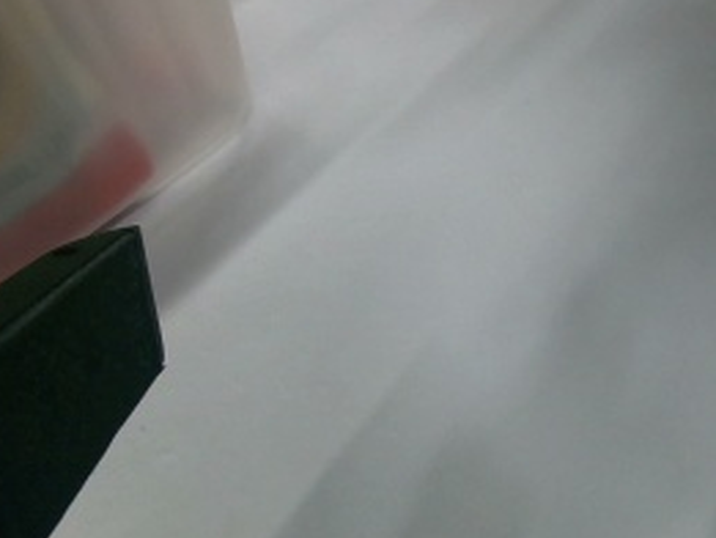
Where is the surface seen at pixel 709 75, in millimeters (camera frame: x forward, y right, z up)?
(200, 125, 69)

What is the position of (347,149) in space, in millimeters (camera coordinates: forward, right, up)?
(202, -3, 40)

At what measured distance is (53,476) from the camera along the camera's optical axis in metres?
0.07

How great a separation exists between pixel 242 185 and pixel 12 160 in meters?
0.07

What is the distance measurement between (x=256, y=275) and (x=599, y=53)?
150mm

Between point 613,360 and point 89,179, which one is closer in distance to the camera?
point 613,360

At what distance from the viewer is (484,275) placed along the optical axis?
0.17 m

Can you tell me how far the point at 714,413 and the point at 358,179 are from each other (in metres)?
0.12

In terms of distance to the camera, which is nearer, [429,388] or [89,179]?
[429,388]

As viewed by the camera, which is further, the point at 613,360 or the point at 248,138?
the point at 248,138

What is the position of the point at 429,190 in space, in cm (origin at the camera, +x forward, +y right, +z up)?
(18.6, 2.3, 2.5)

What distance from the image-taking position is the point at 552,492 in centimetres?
13.1

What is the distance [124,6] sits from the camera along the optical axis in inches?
5.97

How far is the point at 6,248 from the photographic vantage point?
17.0cm

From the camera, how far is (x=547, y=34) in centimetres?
22.3

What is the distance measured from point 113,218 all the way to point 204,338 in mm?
59

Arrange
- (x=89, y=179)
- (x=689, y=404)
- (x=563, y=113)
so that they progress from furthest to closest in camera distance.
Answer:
(x=563, y=113) → (x=89, y=179) → (x=689, y=404)

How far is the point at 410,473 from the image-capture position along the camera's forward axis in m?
0.14

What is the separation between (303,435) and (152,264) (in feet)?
0.24

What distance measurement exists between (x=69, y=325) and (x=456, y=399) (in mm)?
97

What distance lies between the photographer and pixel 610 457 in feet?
0.44

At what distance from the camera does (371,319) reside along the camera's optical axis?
163 mm

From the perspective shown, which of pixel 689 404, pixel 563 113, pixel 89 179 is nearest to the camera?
pixel 689 404
